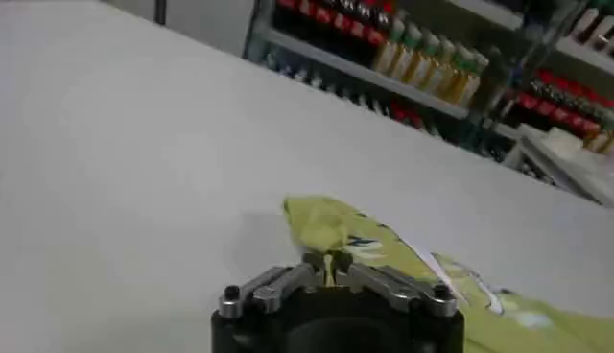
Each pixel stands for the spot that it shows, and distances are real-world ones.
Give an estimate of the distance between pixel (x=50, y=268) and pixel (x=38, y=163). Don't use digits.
Ten centimetres.

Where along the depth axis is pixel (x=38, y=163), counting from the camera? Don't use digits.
Twenty-four centimetres.

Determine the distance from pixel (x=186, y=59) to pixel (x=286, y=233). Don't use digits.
Thirty-eight centimetres.

